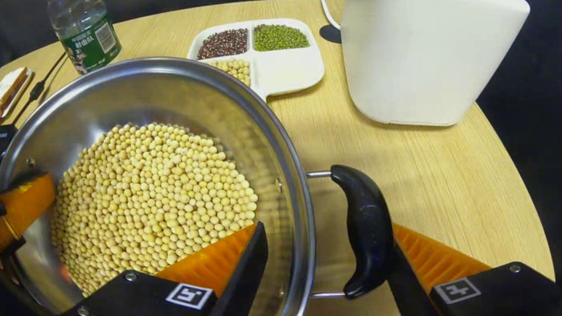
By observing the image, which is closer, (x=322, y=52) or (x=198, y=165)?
(x=198, y=165)

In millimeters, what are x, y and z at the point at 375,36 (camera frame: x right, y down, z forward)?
(70, -102, 161)

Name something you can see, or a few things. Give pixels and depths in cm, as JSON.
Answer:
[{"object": "pot", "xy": [153, 95], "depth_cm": 19.9}]

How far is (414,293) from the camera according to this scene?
0.267ft

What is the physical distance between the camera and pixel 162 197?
191 millimetres

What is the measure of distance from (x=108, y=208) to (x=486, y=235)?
328mm

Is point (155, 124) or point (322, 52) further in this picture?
point (322, 52)

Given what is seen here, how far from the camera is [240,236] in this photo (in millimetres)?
140

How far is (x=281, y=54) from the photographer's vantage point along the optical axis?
0.28 m

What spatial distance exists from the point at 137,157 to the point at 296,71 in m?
0.19

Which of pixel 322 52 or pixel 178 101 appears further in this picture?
pixel 322 52

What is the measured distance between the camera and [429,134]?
9.11 inches

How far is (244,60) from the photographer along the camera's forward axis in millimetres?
270

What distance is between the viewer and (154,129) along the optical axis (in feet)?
0.71

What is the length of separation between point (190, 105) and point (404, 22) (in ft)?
0.59

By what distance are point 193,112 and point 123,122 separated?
0.08 m

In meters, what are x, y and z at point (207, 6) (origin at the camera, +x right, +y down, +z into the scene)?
(-0.162, -0.336, 0.419)

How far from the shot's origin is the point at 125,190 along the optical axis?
0.625 feet
